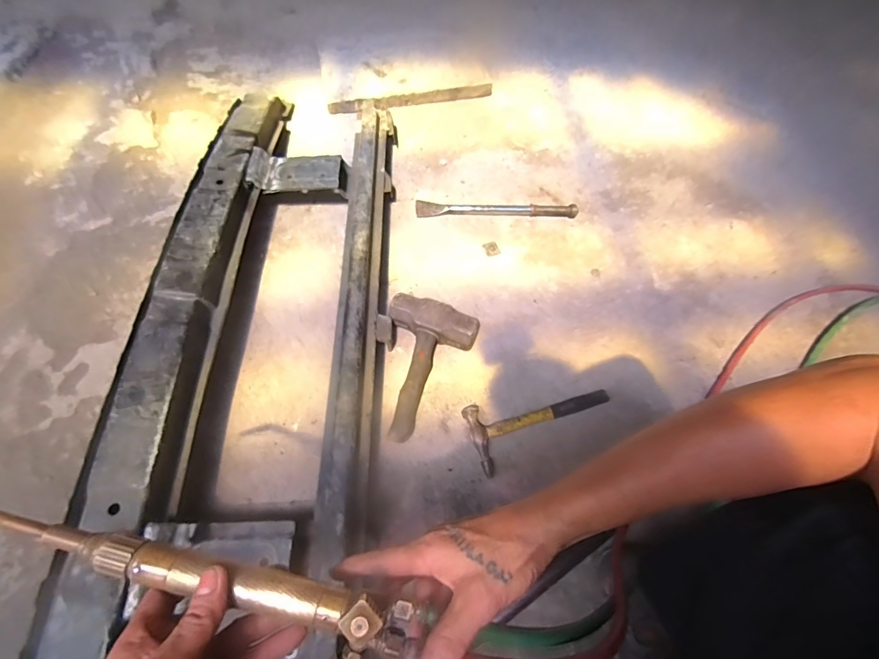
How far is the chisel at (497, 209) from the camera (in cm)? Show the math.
Edges: (415, 208), (578, 209)
Real size ≈ 35.7 cm
Size in the image = √((578 − 415)² + (209 − 208)²) = 163 px
Focal length ≈ 390 px
Depth = focal length × real size / size in the image = 390 × 35.7 / 163 = 85.4 cm
